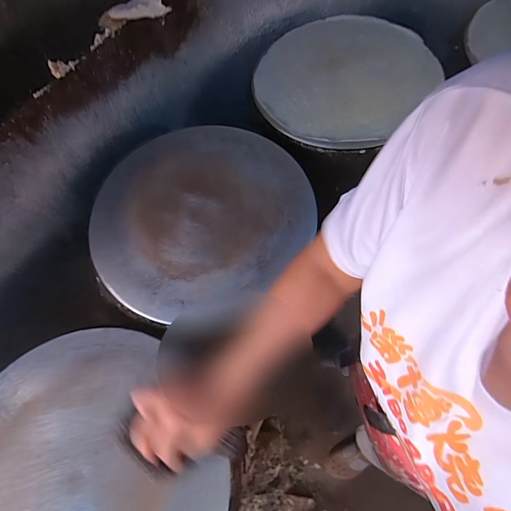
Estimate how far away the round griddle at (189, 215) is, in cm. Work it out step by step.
Edges: (89, 224), (317, 224)
Actual size ~ 38.1 cm
Size in pixels = 317 - 89 = 228 px
Focal length ~ 340 px
Distance from the camera = focal length * actual size / size in pixels = 340 * 38.1 / 228 = 56.8 cm
